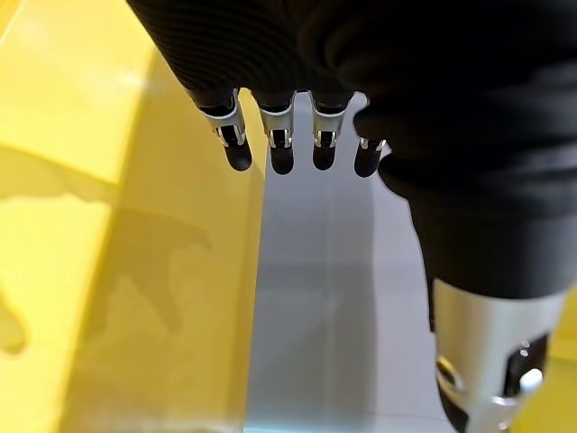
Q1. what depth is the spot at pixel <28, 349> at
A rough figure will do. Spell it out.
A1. fifteen centimetres

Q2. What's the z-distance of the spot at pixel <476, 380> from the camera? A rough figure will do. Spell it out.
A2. six centimetres

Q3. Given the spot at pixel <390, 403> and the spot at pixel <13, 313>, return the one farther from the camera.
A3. the spot at pixel <390, 403>

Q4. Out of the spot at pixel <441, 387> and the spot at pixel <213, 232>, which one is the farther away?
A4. the spot at pixel <213, 232>

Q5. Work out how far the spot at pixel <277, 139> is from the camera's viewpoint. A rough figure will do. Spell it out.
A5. sixteen centimetres

